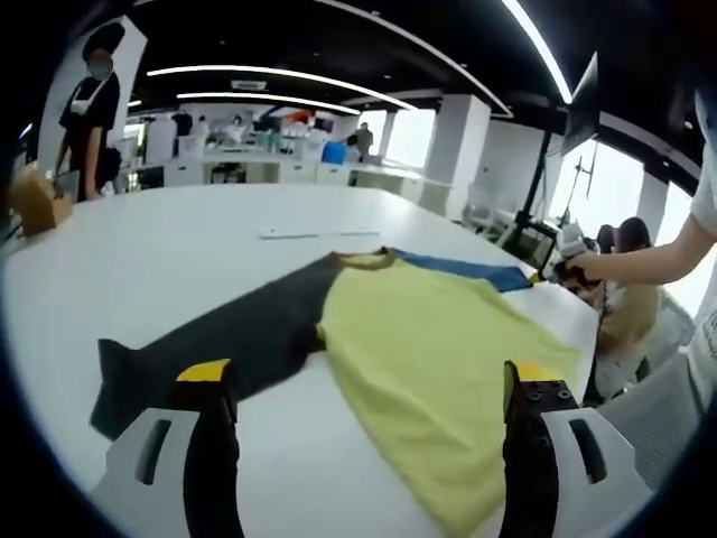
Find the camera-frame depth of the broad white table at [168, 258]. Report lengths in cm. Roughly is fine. 30 centimeters
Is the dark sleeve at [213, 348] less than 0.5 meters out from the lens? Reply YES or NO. YES
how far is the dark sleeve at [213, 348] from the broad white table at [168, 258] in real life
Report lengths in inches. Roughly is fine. 9 inches
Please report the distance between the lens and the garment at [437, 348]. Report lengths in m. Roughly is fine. 0.27 meters
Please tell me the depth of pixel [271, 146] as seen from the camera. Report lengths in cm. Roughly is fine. 485 centimeters
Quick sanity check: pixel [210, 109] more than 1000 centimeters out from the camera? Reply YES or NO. NO
